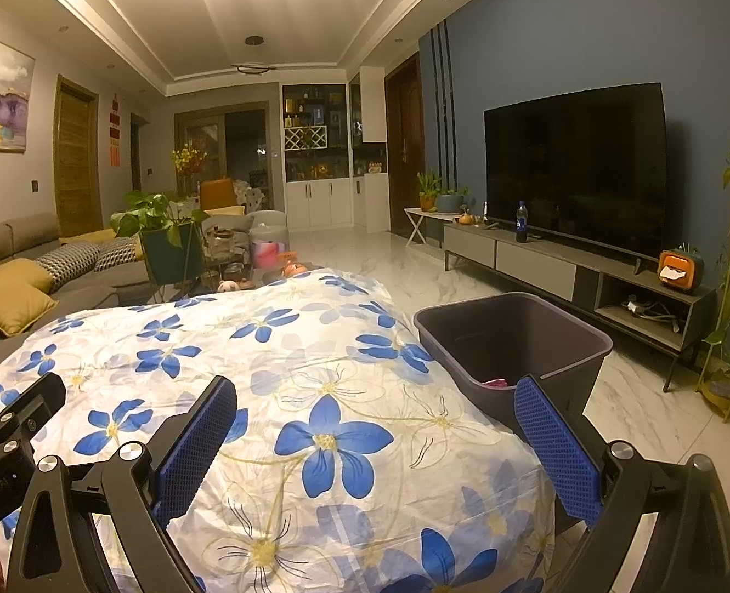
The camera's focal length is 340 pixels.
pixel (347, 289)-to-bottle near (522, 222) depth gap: 115 centimeters
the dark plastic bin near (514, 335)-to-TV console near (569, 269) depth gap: 88 centimeters
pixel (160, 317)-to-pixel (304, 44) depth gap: 291 centimeters
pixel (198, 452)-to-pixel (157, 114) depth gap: 401 centimeters
